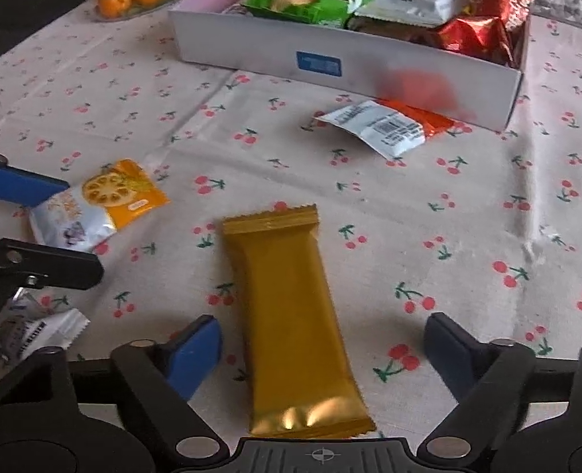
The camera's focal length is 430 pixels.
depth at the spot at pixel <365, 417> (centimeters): 12.9
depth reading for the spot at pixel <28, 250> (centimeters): 14.9
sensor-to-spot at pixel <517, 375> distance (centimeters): 7.1
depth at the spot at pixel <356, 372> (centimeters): 14.7
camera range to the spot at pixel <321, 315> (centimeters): 15.2
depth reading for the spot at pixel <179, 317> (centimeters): 16.6
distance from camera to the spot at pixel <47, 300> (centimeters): 17.7
